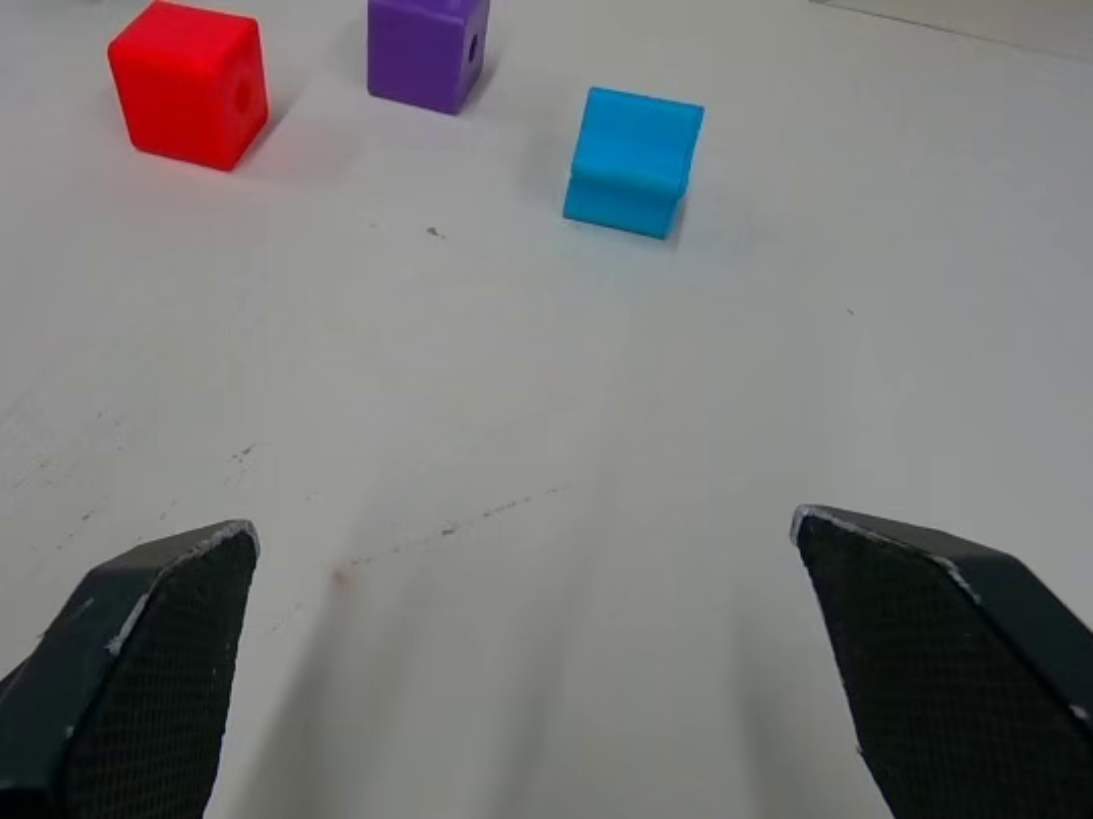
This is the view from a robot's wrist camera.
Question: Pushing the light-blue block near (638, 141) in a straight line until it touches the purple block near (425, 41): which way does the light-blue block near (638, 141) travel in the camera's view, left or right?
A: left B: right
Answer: A: left

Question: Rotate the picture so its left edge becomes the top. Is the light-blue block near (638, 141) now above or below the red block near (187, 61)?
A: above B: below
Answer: B: below

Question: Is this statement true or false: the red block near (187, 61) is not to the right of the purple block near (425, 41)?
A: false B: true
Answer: B: true

